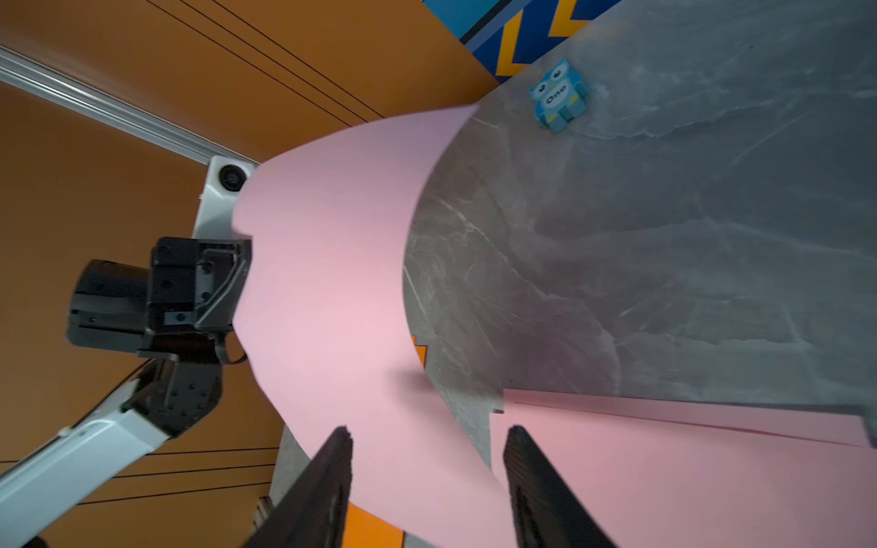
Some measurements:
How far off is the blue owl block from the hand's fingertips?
356 millimetres
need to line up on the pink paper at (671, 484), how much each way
right: 156 millimetres; down: 117 millimetres
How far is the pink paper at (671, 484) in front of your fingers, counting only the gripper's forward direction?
58 millimetres
